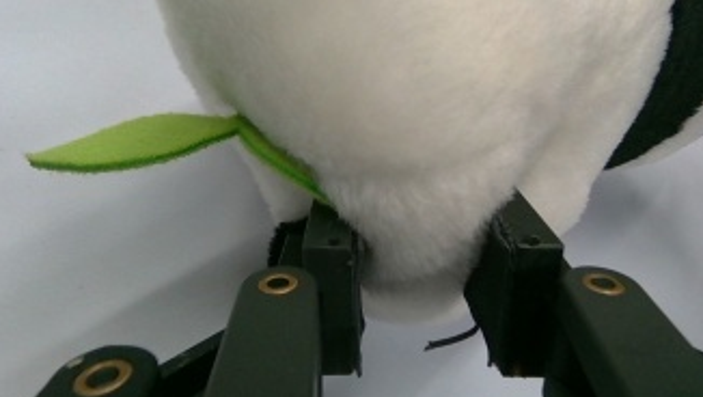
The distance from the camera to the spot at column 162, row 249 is 13.5 cm.
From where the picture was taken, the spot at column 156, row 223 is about 13.8 cm away.
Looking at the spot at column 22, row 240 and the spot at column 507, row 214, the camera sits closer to the spot at column 507, row 214.
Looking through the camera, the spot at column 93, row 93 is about 15.1 cm away.
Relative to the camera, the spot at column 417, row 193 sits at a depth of 8.1 cm.
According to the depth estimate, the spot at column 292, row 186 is 9.5 cm from the camera.
